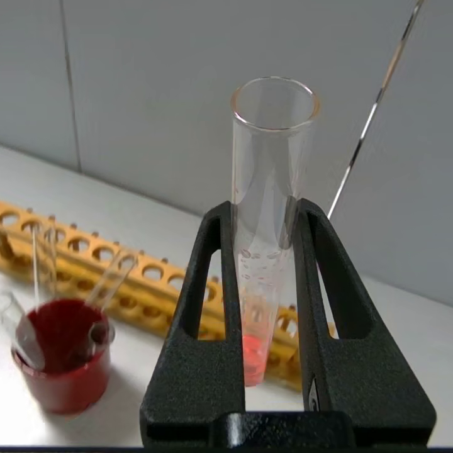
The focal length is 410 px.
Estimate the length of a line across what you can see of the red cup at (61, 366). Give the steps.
Real size: about 10.6 cm
Edges: (61, 299), (61, 413)
Apparent size = 413 - 299 = 114 px
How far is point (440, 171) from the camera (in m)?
0.466
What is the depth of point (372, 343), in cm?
9.1
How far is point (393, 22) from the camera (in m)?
0.394
